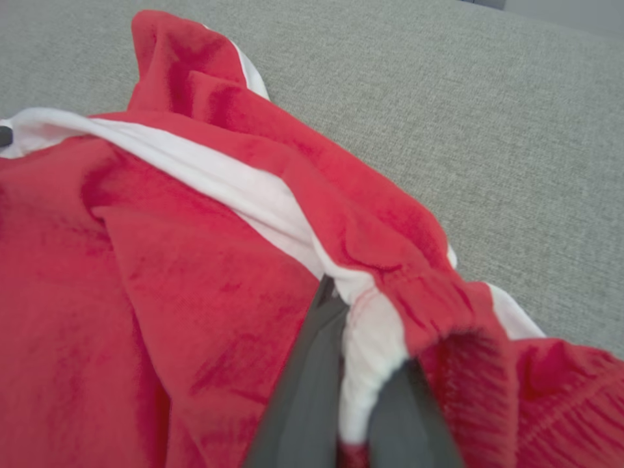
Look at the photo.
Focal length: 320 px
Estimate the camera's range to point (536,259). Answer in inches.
4.6
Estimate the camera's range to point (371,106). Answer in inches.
6.3
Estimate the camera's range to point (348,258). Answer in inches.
3.5
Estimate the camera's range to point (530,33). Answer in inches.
7.1
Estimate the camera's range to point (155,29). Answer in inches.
6.4
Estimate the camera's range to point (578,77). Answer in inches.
6.1
